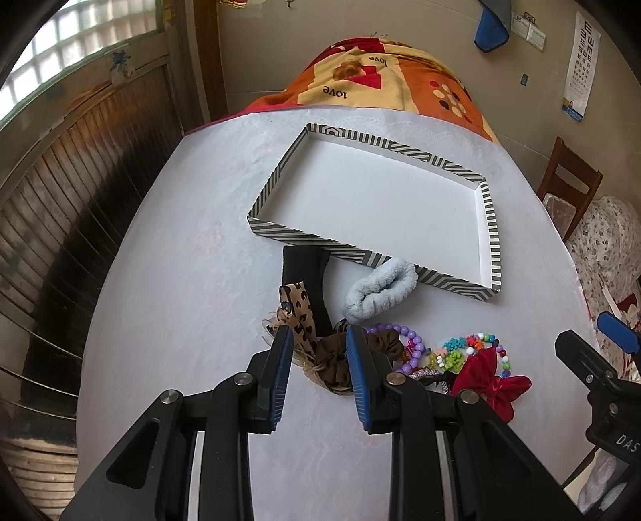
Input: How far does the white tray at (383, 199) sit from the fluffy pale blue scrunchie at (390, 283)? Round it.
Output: ~0.17 metres.
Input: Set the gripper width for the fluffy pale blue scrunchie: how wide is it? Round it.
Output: ~0.04 metres.
